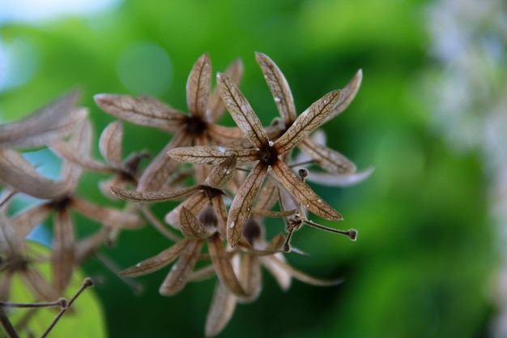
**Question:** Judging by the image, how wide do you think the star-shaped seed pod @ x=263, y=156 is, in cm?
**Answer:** 3.1 cm

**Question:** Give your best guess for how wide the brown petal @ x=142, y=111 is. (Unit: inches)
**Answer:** 0.2 in

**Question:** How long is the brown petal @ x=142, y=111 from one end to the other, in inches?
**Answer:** 0.7 in

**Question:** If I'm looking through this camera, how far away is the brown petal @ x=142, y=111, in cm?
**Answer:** 18.1 cm

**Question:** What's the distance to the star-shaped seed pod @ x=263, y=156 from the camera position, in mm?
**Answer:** 170 mm

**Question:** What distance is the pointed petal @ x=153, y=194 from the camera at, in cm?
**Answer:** 16.4 cm

